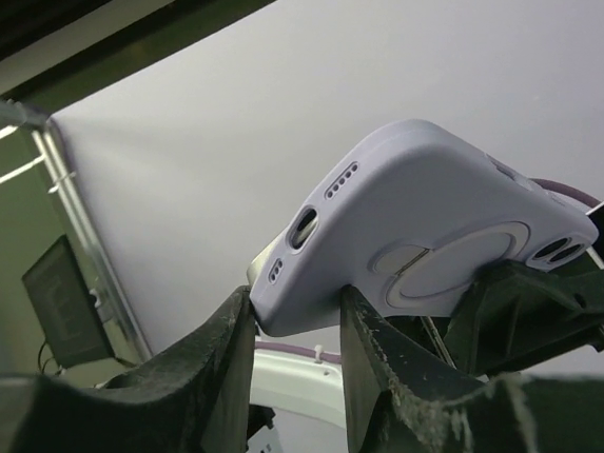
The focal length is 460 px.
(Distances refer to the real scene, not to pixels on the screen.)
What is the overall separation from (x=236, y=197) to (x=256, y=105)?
0.542ft

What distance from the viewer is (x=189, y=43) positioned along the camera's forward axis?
7.720 ft

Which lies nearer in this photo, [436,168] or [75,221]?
[436,168]

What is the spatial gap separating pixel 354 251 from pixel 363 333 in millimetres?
27

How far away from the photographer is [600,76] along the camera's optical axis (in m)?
0.733

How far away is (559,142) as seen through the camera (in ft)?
2.445

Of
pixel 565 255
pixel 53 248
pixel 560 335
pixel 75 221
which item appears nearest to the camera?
pixel 565 255

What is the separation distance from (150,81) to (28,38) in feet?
6.490

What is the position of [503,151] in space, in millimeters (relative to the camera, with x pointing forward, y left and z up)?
(758, -333, 124)

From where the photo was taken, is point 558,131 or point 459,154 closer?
point 459,154

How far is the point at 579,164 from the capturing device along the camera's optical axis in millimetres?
742

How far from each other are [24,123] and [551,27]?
2.965ft

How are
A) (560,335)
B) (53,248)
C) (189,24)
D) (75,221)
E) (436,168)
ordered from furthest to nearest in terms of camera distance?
1. (189,24)
2. (75,221)
3. (53,248)
4. (560,335)
5. (436,168)

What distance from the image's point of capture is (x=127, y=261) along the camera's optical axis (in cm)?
85.4

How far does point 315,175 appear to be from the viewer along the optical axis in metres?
0.801

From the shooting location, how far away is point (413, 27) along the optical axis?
30.25 inches

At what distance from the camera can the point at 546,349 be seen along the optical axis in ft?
0.770

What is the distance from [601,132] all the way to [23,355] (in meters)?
2.917

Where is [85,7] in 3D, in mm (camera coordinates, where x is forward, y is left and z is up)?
(2280, 1078, 1089)

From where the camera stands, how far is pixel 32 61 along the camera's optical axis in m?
2.398

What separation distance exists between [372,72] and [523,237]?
2.209ft

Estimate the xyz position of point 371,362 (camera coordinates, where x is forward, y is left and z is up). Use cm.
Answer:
(8.9, -1.4, -2.7)
